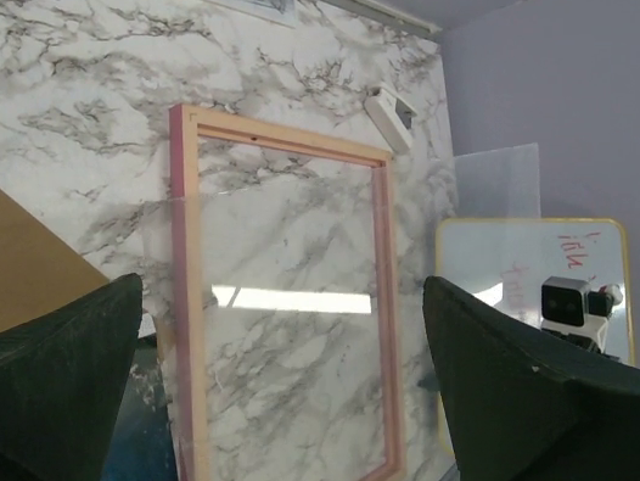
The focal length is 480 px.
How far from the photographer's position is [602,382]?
0.226 ft

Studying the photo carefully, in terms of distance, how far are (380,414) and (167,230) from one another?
39.8 cm

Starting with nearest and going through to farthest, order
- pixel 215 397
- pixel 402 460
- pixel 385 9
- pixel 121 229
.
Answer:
pixel 121 229, pixel 215 397, pixel 402 460, pixel 385 9

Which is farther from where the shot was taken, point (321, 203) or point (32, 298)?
point (321, 203)

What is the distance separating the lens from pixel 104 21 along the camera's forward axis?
36.8 centimetres

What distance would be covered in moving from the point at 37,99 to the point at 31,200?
7.3cm

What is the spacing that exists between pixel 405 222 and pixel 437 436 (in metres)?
0.339

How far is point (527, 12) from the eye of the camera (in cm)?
78.7

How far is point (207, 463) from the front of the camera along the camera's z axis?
0.426 m

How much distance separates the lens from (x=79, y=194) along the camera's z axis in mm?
348

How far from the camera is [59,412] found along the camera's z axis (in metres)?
0.097

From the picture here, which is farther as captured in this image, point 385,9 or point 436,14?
point 436,14

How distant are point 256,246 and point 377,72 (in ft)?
1.144

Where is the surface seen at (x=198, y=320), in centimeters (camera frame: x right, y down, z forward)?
(-10.7, 7.1, 42.1)

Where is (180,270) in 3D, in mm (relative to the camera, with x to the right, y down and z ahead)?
(-121, 26, 410)

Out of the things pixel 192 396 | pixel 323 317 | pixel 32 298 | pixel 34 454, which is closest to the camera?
pixel 34 454

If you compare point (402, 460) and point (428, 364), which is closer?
point (402, 460)

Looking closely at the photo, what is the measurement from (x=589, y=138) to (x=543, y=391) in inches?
31.89

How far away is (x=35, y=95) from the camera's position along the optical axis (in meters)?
0.326

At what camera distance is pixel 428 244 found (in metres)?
0.772

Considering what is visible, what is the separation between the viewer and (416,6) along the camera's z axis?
0.749m

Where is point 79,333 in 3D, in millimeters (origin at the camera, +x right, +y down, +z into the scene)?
(-54, 21, 105)

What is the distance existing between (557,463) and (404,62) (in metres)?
0.745
